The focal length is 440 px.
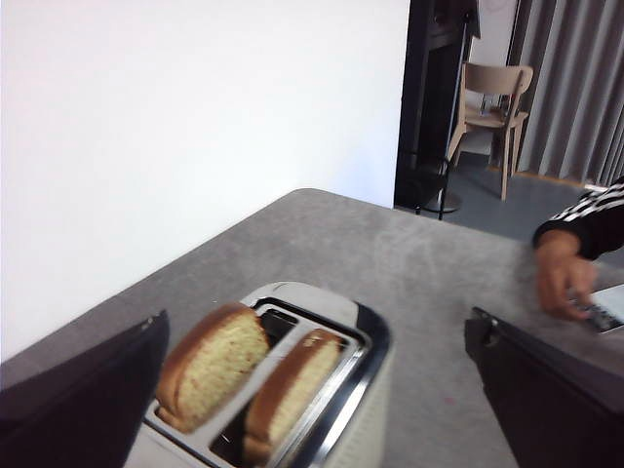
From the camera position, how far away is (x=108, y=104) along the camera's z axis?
0.642m

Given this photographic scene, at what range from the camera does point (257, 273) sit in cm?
80.3

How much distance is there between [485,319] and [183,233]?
0.787m

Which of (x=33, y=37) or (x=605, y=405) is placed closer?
(x=605, y=405)

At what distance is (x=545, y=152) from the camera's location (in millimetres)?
3101

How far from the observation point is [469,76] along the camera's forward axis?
276.5 centimetres

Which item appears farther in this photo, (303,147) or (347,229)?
(303,147)

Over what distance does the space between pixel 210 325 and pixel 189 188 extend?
53.2 centimetres

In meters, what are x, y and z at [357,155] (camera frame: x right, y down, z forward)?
(0.121, -0.250, 1.397)

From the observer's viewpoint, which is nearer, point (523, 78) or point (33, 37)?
point (33, 37)

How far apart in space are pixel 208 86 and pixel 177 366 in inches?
23.66

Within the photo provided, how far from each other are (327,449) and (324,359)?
6.3 cm

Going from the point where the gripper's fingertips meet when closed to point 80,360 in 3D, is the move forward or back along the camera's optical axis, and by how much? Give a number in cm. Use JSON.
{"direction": "back", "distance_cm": 3.4}

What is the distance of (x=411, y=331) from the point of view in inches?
26.13

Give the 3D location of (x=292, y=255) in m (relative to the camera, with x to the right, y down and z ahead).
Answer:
(-0.052, 0.042, 0.854)

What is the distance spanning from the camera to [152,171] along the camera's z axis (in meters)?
0.741

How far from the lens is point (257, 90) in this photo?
0.906 m

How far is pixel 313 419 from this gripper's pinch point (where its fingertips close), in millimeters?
211

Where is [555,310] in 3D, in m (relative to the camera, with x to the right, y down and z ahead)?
(0.344, 0.111, 0.648)

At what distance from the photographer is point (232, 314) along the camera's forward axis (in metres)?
0.358

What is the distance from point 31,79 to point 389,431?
0.607m

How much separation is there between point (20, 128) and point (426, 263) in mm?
660

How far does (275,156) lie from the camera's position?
102.7cm

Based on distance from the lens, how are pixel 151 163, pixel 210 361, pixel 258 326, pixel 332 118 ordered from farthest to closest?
pixel 332 118 > pixel 151 163 > pixel 258 326 > pixel 210 361

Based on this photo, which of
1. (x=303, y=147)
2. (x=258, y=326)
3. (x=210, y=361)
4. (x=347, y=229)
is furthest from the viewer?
(x=303, y=147)

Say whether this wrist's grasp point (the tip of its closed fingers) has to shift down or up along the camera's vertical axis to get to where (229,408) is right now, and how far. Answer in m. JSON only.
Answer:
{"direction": "down", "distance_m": 0.103}

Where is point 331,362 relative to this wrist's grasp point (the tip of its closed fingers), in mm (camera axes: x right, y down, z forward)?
(11, 76, 225)
